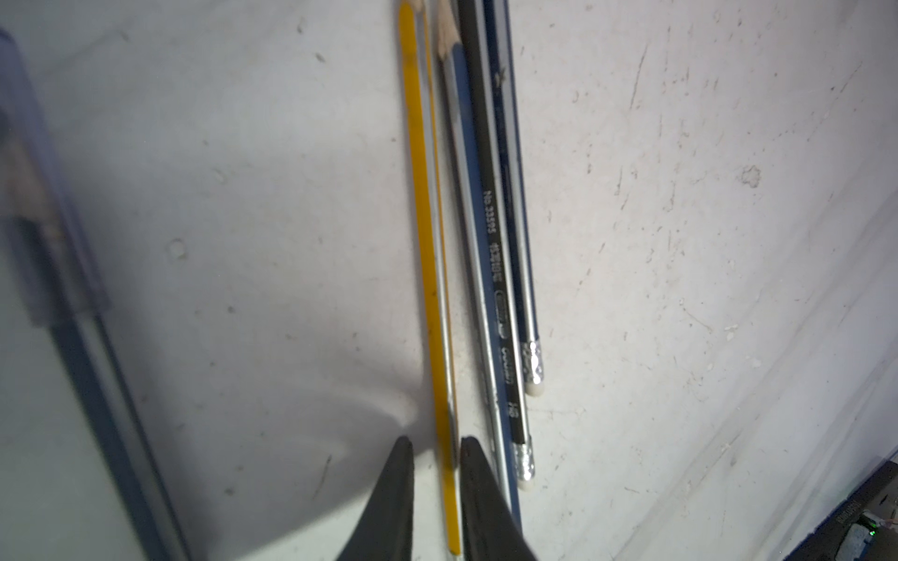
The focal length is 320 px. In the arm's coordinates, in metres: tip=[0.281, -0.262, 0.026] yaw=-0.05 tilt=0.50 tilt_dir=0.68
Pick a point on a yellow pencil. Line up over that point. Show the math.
Yellow pencil: pixel (427, 266)
Where the gripper would land: (433, 439)
Offset right in the image ≈ -0.003 m
Offset up in the image ≈ 0.053 m
Image right, in the arm's axes = (cos(yaw), sin(yaw)) = (cos(-0.05), sin(-0.05)) = (0.999, -0.050)
Image up, in the arm's axes = (-sin(yaw), cos(yaw)) = (0.050, 0.999)
Move = offset right × image right + offset up × image up = -0.003 × (0.999, -0.050) + 0.053 × (0.050, 0.999) = (0.000, 0.053) m
Goal = tip + move = (0.281, -0.262) + (0.000, 0.053) = (0.281, -0.209) m
Length of the move = √(0.000² + 0.053²) = 0.053 m
Lined up before the move (within 0.02 m)? 0.053 ≥ 0.02, so no
